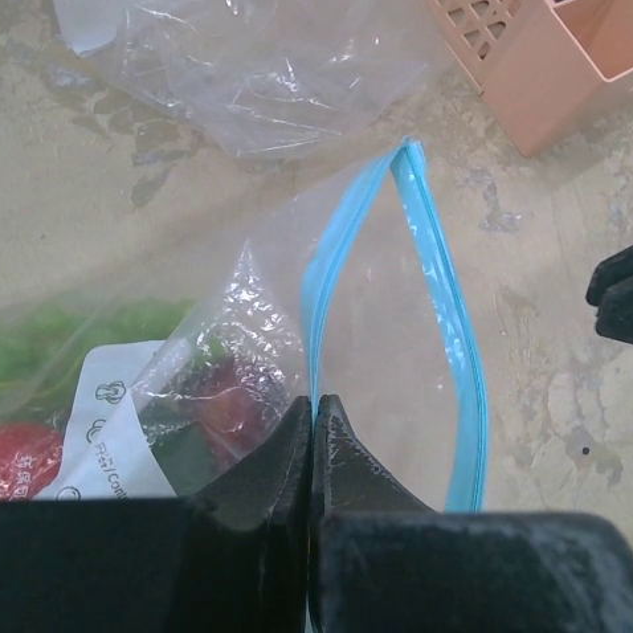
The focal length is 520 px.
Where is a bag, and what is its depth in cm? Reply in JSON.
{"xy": [276, 76], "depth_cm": 35.9}
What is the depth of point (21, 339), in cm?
27.1
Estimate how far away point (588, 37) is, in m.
0.394
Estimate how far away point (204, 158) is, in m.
0.330
